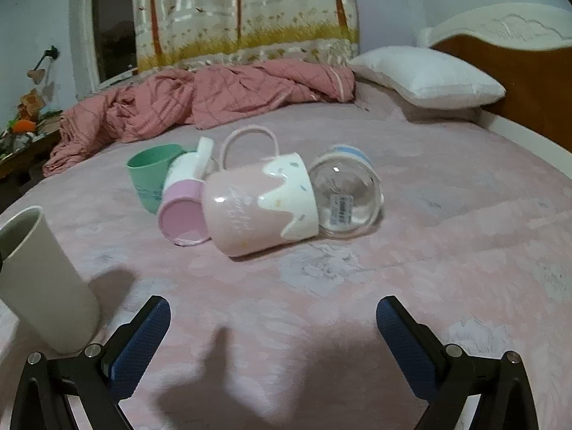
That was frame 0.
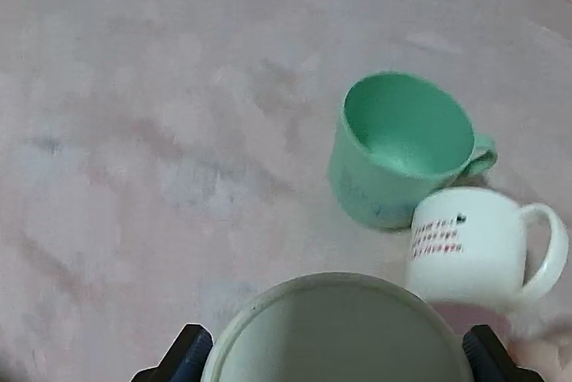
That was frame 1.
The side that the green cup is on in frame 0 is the left.
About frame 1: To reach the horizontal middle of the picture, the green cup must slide left.
